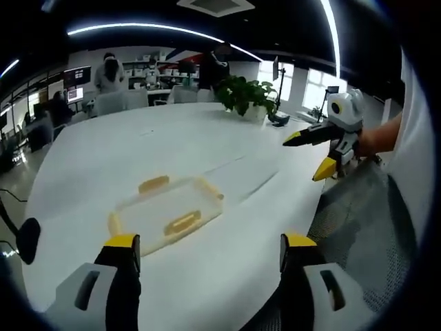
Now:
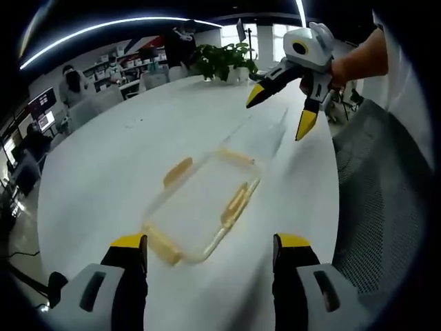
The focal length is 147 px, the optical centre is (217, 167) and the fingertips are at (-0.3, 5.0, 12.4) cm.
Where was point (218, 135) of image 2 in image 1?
[209, 165]
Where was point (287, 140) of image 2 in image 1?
[268, 187]
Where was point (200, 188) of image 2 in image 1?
[165, 204]
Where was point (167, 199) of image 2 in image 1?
[137, 203]
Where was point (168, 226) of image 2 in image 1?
[128, 223]
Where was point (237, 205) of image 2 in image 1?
[183, 225]
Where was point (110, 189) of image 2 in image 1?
[101, 180]
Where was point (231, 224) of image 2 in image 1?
[175, 239]
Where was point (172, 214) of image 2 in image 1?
[135, 215]
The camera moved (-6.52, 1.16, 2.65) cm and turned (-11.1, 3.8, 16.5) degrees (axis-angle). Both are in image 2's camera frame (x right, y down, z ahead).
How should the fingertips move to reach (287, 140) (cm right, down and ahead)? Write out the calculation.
Match in image 1: (268, 187)
Lens distortion: too large to triangulate
Depth ≈ 30.3 cm
Right of the camera ≈ 16.1 cm
Down from the camera ≈ -6.1 cm
Offset = (right, down, depth) - fingertips = (16.1, -6.1, 30.3) - (-0.3, 5.0, 12.4) = (16.4, -11.1, 17.9) cm
If I closed now, would that point be between the fingertips? no
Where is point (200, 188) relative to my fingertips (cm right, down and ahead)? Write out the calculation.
Match in image 1: (165, 204)
Lens distortion: too large to triangulate
Depth ≈ 21.9 cm
Right of the camera = (x - centre x) · depth / focal length = (200 - 217) · 21.9 / 147 = -2.5 cm
Down from the camera = (y - centre y) · depth / focal length = (188 - 167) · 21.9 / 147 = 3.1 cm
Offset = (right, down, depth) - fingertips = (-2.5, 3.1, 21.9) - (-0.3, 5.0, 12.4) = (-2.2, -1.9, 9.5) cm
If I closed now, would that point be between the fingertips? no
